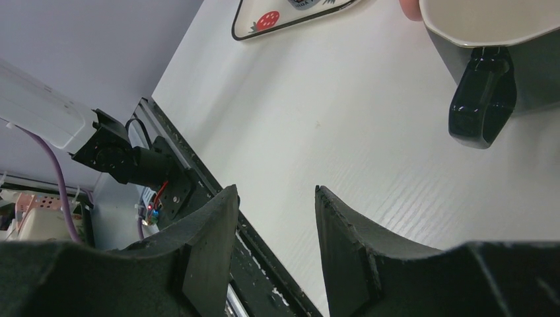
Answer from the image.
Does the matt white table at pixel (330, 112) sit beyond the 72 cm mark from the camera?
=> no
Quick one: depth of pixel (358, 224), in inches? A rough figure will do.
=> Close to 4 in.
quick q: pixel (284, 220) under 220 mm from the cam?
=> no
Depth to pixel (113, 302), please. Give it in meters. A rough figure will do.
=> I'd say 0.04 m.
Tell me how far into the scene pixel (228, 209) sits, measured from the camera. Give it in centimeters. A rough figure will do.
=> Looks like 12 cm.
